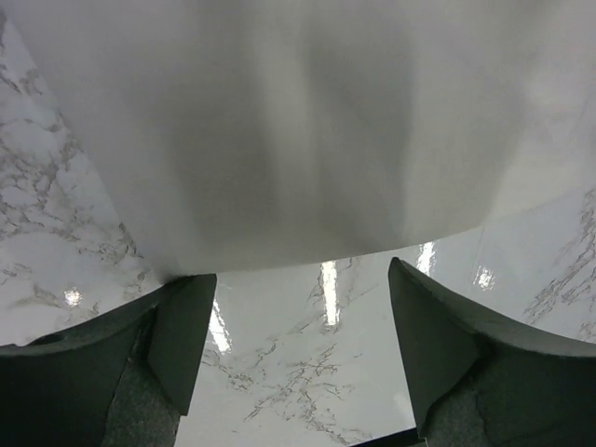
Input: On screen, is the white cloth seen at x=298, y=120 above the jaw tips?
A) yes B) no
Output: A)
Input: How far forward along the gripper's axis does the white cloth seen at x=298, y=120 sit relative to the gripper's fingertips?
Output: 23 millimetres.
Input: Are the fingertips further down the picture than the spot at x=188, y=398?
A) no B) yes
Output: A)
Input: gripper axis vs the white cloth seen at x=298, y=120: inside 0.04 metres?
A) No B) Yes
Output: A)
